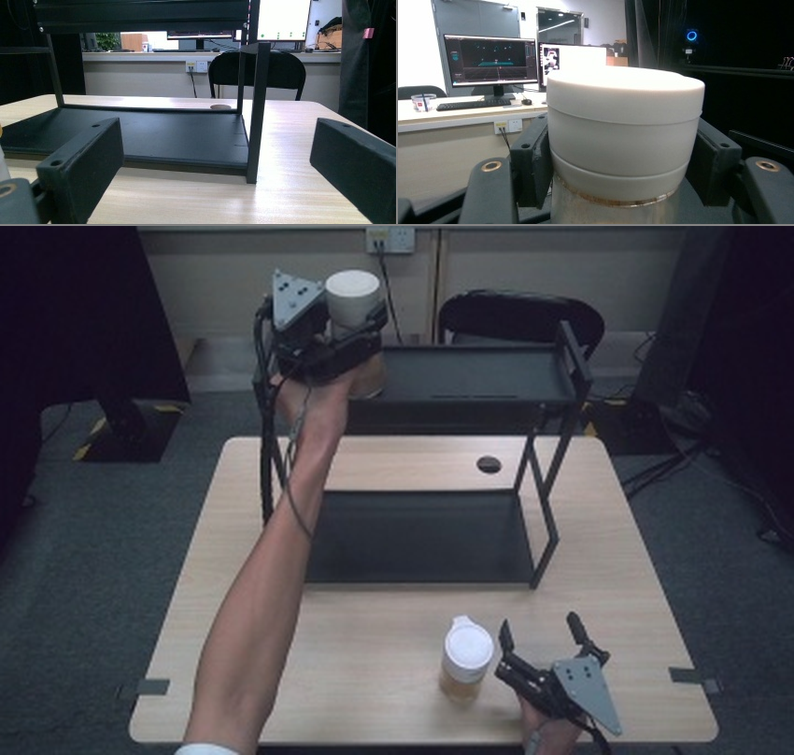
Operator: Which is the more distant of the chair at (276, 70) and the surface at (268, 152)?
Robot: The chair at (276, 70) lies farther out.
Operator: What's farther from the viewpoint: the surface at (19, 66) or the surface at (184, 110)?
Robot: It's the surface at (19, 66).
Operator: Estimate depth: the surface at (373, 19).
Robot: The depth is 1.086 m.
Operator: Tell me the distance from the viewpoint to the surface at (129, 208).
Robot: It's 0.177 m away.
Operator: Can you tell how much farther the camera is from the surface at (197, 41) than from the surface at (152, 199)?
Robot: The surface at (197, 41) is 1.761 m farther back.
